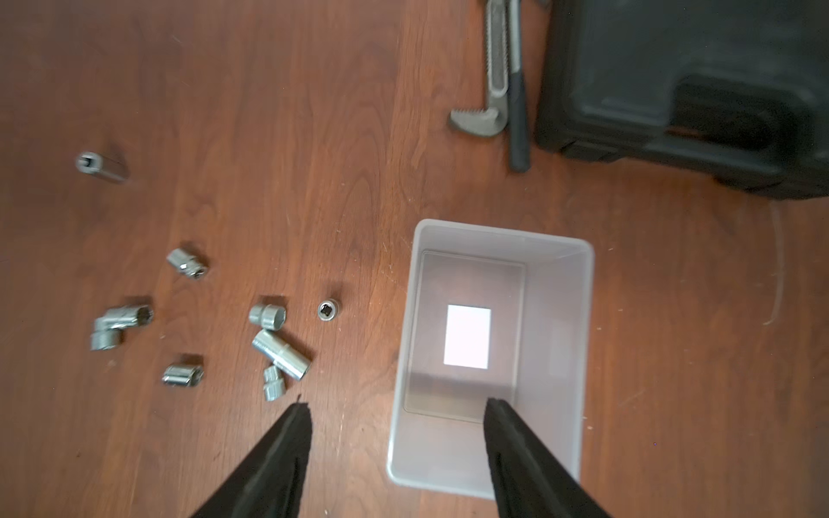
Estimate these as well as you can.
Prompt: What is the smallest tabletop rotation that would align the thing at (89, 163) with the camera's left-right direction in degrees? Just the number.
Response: 11

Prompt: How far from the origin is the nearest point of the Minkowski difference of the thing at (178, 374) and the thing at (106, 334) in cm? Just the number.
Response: 4.4

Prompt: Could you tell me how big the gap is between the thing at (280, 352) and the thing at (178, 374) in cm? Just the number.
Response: 5.6

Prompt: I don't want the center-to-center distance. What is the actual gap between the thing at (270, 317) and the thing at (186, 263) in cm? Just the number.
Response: 5.7

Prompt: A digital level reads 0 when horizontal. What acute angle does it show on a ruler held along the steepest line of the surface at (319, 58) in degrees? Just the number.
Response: 0

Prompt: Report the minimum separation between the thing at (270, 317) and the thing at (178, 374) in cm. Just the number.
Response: 6.1

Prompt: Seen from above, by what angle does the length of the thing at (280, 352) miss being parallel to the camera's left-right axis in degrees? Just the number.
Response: 35

